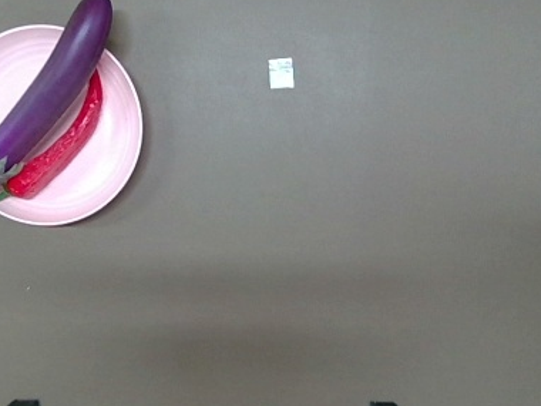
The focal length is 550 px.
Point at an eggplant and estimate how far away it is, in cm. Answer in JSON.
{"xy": [40, 96], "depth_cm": 50.9}
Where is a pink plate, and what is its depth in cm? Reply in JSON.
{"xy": [103, 177], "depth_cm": 57.0}
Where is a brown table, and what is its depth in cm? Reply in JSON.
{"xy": [423, 257], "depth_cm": 57.9}
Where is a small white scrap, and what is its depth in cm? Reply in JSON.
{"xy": [281, 73], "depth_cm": 56.6}
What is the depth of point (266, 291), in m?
0.585
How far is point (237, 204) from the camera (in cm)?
57.8
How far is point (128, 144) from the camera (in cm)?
56.2
